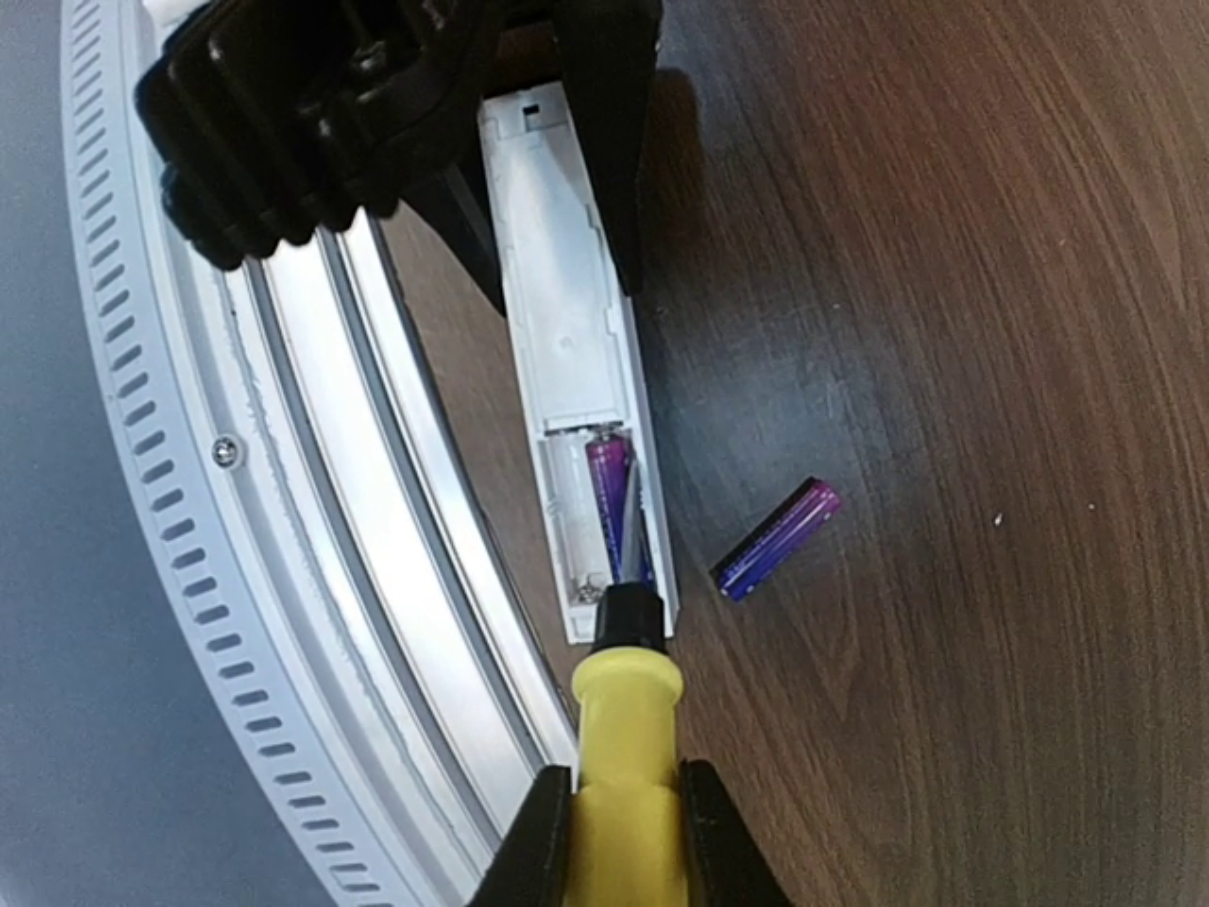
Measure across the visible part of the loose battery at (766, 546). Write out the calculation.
True span: about 4.4 cm
Endpoints: (719, 591), (830, 488)
Span in the image = sqrt((830 - 719)^2 + (591 - 488)^2) = 151 px
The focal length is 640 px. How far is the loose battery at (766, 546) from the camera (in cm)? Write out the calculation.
Distance from the camera = focal length * true span / span in the image = 640 * 4.4 / 151 = 18.6 cm
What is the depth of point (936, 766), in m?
0.191
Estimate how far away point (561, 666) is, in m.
0.192
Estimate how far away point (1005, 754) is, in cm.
19.0
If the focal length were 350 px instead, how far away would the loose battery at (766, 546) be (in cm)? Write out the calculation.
Distance from the camera = focal length * true span / span in the image = 350 * 4.4 / 151 = 10.2 cm
